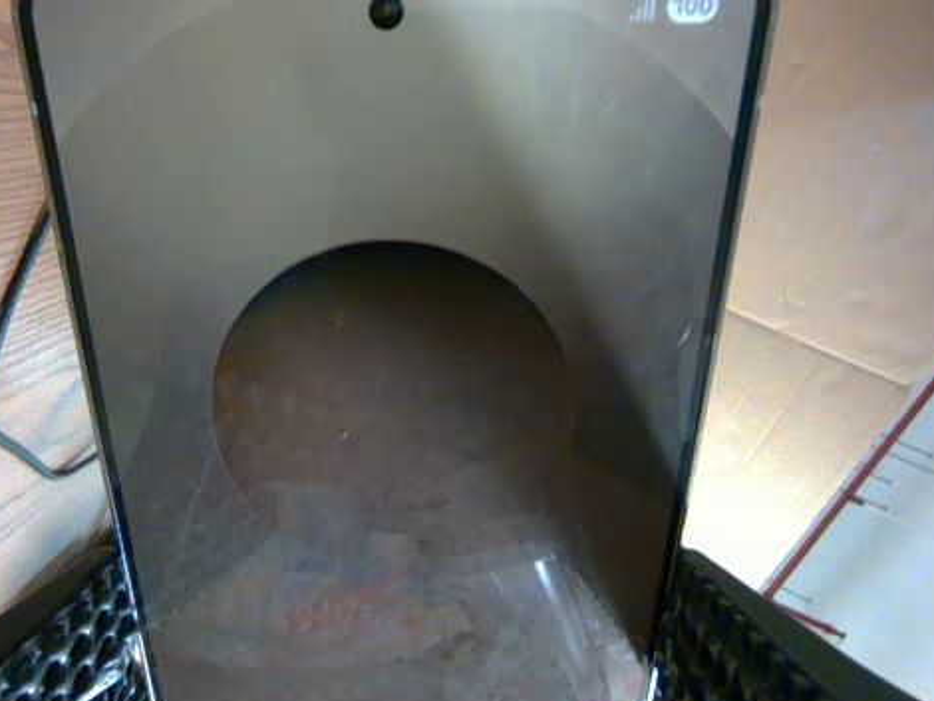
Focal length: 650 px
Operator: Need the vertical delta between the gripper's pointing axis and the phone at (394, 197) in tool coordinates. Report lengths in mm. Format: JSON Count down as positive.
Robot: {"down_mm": -56}
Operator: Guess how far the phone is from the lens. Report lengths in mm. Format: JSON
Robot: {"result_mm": 74}
